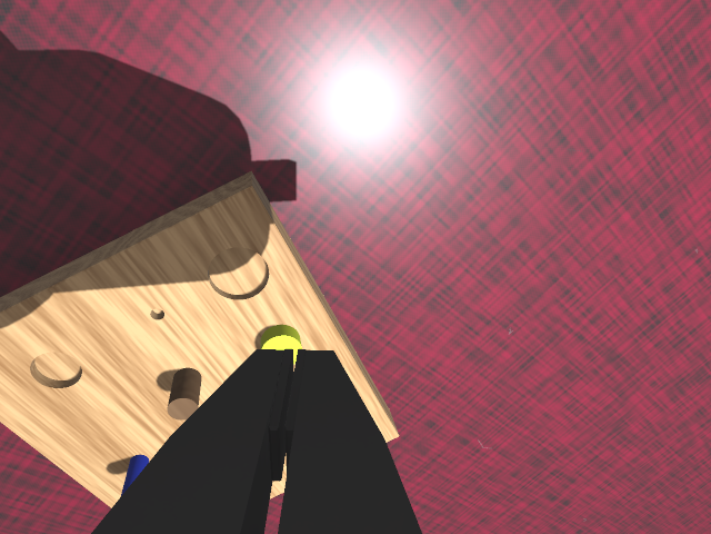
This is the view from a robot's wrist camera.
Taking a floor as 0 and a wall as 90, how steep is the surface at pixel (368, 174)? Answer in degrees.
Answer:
about 0°
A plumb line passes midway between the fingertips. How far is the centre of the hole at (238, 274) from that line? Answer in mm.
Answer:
about 17 mm
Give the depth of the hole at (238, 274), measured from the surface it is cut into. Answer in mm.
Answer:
about 4 mm
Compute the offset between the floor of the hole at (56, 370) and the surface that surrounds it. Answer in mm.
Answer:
about 4 mm
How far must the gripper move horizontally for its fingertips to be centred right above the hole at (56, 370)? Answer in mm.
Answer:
about 91 mm
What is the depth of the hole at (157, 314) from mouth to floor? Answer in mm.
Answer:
about 4 mm
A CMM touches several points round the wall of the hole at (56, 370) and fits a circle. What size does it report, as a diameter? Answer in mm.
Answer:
about 16 mm
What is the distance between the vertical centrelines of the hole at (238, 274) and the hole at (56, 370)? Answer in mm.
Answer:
about 75 mm
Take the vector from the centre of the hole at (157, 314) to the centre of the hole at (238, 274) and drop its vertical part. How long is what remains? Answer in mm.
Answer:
about 32 mm
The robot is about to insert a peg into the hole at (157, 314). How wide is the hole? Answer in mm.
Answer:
about 5 mm
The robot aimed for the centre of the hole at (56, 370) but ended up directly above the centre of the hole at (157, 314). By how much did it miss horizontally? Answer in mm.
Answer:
about 42 mm
